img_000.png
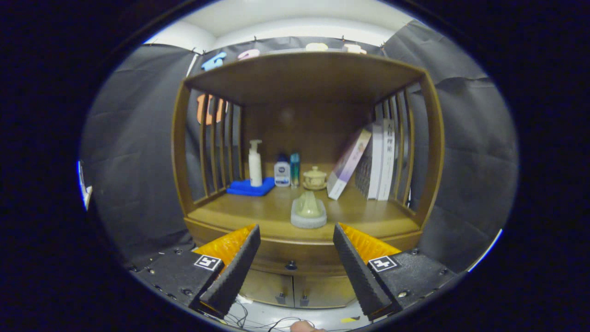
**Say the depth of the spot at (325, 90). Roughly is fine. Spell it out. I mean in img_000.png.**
Three hundred seventy-four millimetres.

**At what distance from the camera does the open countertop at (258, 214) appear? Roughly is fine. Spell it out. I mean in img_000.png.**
Three hundred twenty-five millimetres.

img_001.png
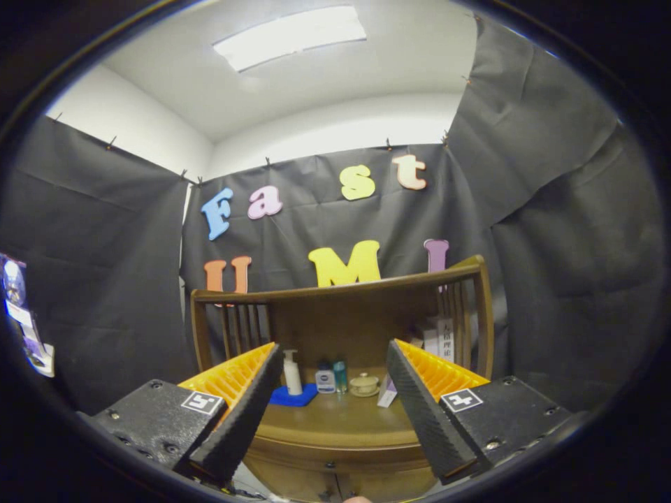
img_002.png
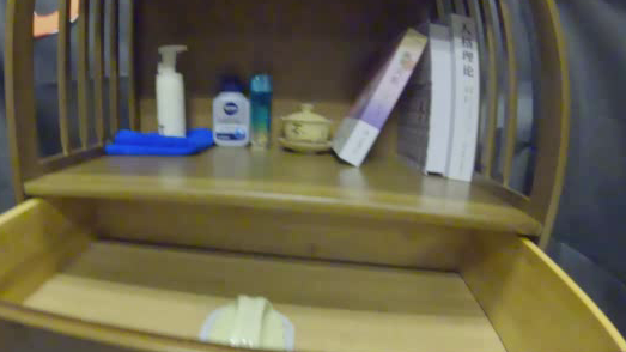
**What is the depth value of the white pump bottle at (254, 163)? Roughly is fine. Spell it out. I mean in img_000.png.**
Five hundred eleven millimetres.

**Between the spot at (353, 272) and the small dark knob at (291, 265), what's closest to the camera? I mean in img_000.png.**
The spot at (353, 272).

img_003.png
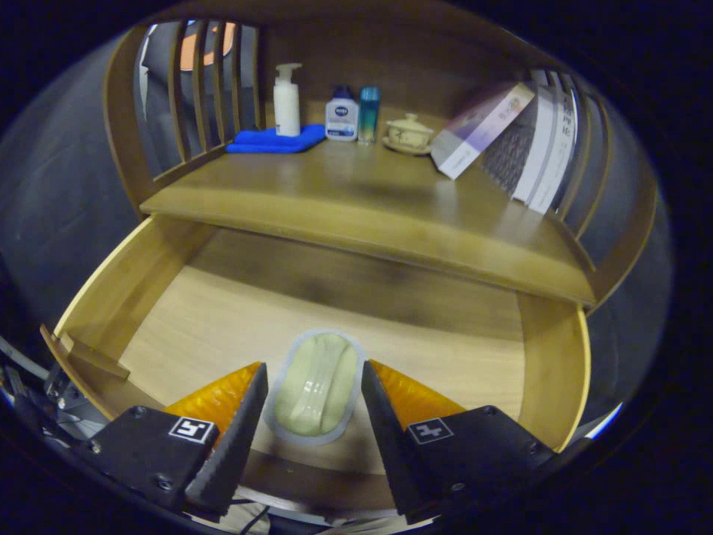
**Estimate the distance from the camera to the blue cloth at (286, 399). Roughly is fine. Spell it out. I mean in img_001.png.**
Four hundred eighty-five millimetres.

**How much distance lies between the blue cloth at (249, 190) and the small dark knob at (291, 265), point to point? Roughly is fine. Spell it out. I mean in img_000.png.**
Three hundred four millimetres.

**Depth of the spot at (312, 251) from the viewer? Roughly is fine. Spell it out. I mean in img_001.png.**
One thousand ninety-six millimetres.

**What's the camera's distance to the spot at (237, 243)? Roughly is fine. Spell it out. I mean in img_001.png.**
One thousand one hundred forty-two millimetres.

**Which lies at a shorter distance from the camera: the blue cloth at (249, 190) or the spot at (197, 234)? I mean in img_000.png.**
The spot at (197, 234).

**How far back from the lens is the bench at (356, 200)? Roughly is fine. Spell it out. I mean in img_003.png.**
Two hundred thirteen millimetres.

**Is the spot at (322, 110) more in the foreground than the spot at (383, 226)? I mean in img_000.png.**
No.

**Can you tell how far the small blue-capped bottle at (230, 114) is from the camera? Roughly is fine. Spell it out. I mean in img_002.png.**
Six hundred twenty-three millimetres.

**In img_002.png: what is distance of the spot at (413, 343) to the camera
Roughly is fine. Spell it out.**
Three hundred eighteen millimetres.

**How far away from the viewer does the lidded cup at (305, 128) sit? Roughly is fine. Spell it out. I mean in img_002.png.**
Five hundred ninety millimetres.

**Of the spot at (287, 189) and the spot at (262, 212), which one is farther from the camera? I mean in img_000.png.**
The spot at (287, 189).

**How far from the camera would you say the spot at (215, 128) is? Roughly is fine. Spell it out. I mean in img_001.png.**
One thousand nine hundred fifty-one millimetres.

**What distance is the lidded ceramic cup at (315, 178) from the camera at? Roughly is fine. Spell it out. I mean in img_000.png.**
Four hundred ninety-three millimetres.

